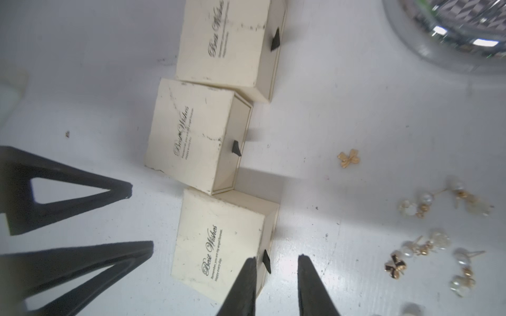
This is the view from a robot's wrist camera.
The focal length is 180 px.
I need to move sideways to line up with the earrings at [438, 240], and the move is 4.8 inches right.
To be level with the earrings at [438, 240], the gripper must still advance 1.1 inches.
